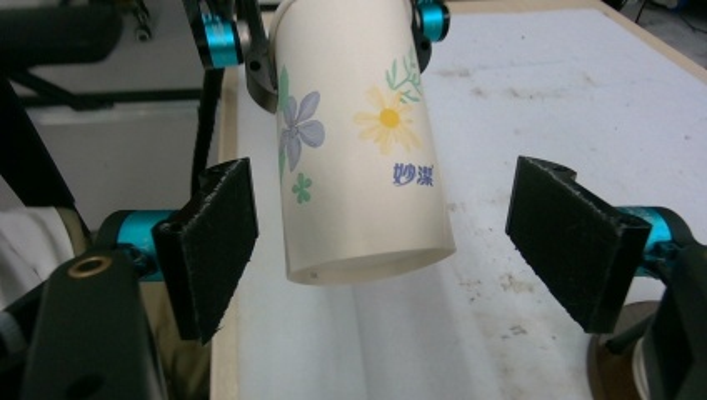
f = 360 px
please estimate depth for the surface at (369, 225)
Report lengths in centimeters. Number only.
9.3
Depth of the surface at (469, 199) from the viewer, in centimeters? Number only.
28.0
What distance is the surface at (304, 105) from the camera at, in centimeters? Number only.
10.2
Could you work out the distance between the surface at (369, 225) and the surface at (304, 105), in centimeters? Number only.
3.9
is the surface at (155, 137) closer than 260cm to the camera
yes
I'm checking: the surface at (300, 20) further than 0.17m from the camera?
no
